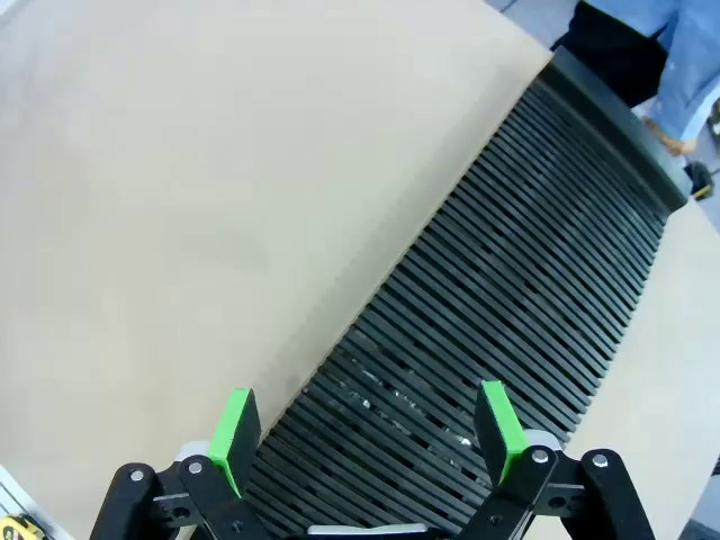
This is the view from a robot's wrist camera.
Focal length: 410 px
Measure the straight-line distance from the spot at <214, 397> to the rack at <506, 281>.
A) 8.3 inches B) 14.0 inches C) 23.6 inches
A)

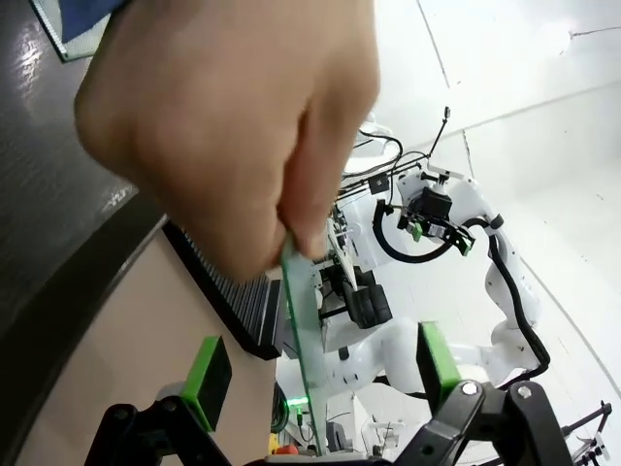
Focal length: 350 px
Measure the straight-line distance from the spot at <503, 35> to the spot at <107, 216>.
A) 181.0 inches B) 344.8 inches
A)

